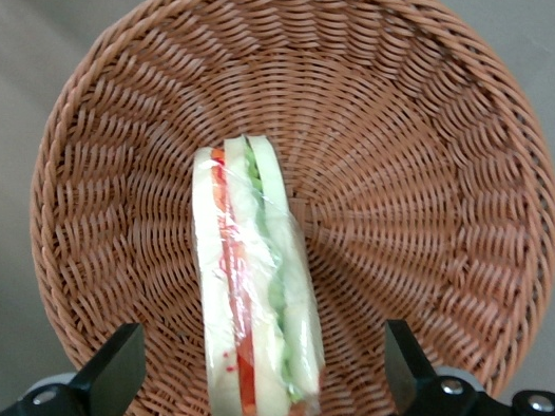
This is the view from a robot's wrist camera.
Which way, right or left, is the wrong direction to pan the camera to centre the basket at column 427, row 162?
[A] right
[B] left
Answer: [B] left
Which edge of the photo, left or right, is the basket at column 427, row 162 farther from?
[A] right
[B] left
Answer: [B] left
